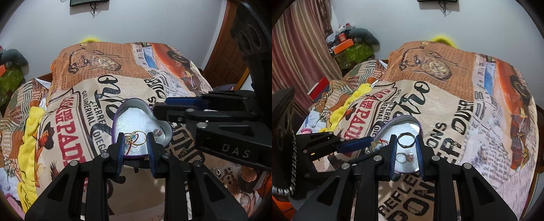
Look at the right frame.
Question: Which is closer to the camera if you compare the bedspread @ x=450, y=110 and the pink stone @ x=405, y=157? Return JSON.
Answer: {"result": "pink stone"}

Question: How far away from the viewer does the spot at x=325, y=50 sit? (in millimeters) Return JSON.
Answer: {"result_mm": 1061}

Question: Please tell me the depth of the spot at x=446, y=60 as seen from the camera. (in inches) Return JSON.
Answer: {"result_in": 16}

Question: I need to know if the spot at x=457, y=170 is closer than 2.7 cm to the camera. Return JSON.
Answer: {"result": false}

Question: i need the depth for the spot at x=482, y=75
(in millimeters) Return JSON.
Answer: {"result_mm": 365}

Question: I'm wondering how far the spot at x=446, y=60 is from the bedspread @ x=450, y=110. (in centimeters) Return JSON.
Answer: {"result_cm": 31}

